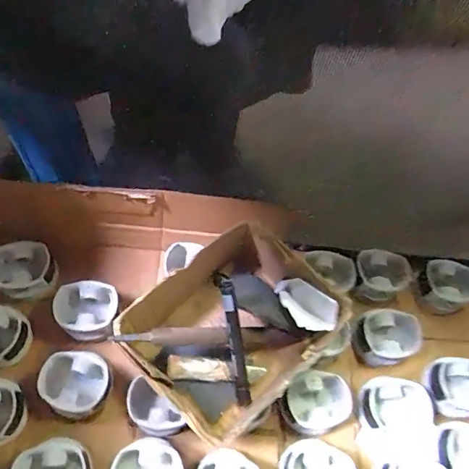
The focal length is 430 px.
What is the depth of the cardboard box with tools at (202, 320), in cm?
50.2
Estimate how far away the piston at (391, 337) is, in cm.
58.5
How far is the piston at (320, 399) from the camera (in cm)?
53.8
